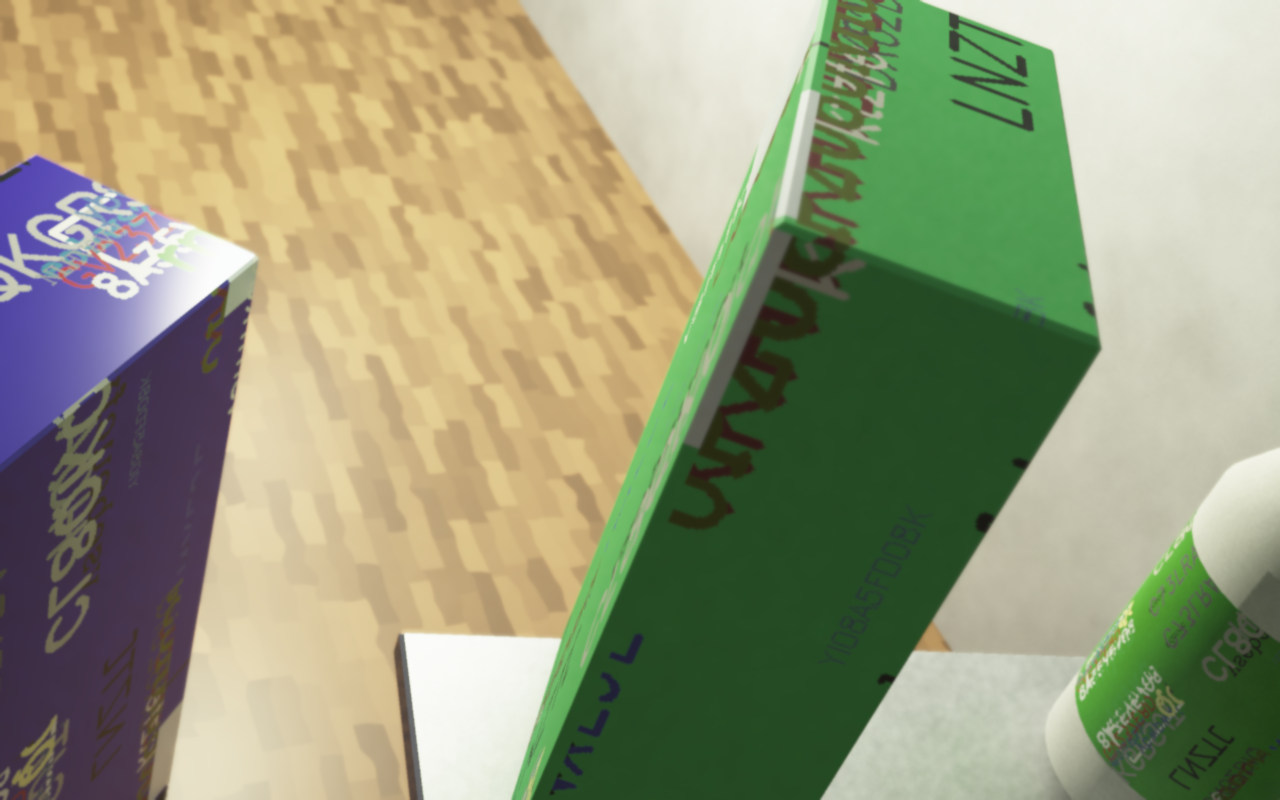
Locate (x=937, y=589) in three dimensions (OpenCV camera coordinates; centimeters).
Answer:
(3.7, 2.4, 17.9)

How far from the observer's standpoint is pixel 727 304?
7.11 inches

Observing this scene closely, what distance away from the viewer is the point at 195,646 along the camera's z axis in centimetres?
49.1

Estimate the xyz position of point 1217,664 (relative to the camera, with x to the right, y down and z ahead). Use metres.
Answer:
(0.117, 0.054, 0.291)

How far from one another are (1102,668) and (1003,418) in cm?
18.0

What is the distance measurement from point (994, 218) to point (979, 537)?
0.04m

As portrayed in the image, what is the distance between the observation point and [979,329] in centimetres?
15.7

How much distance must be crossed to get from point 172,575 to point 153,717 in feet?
0.20

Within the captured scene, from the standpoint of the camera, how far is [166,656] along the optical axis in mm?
390

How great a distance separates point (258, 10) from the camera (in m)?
0.86

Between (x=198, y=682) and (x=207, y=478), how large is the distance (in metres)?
0.15

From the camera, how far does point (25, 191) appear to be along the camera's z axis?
12.62 inches

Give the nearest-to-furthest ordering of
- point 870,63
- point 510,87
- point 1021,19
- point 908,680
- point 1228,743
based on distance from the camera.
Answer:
point 870,63
point 1228,743
point 908,680
point 1021,19
point 510,87

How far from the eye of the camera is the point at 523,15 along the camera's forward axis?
38.14 inches

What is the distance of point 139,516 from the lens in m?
0.33

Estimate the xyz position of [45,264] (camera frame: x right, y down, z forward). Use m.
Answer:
(-0.126, -0.029, 0.303)

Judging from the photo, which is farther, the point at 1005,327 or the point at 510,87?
the point at 510,87

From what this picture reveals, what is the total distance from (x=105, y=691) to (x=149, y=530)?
0.161 feet

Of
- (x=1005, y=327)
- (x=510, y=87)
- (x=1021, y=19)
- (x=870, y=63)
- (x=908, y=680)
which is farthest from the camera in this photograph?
(x=510, y=87)

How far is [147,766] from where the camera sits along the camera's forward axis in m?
0.42

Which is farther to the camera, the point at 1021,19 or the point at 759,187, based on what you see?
the point at 1021,19

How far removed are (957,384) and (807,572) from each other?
3.4 cm
